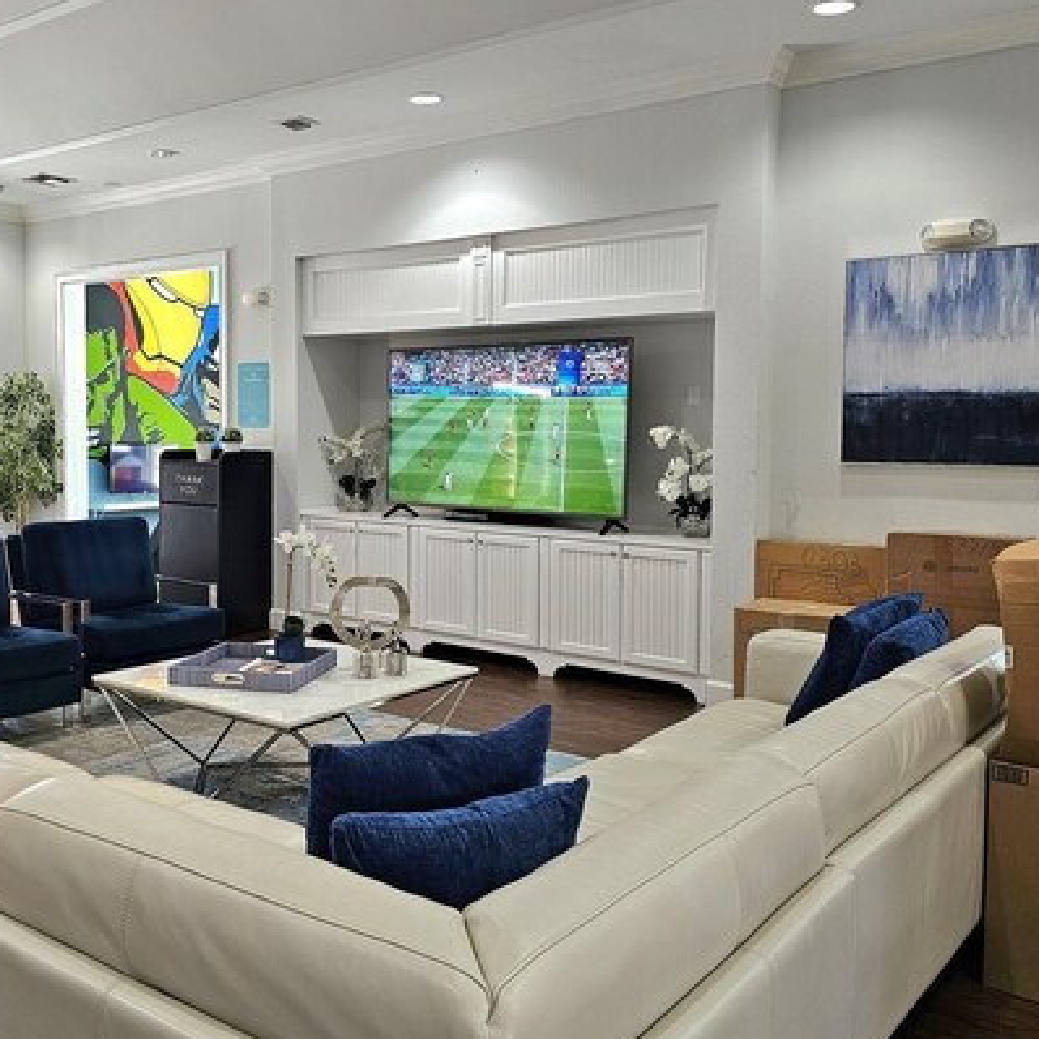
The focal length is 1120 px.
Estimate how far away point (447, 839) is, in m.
1.577
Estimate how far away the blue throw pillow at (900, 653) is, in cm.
291.8
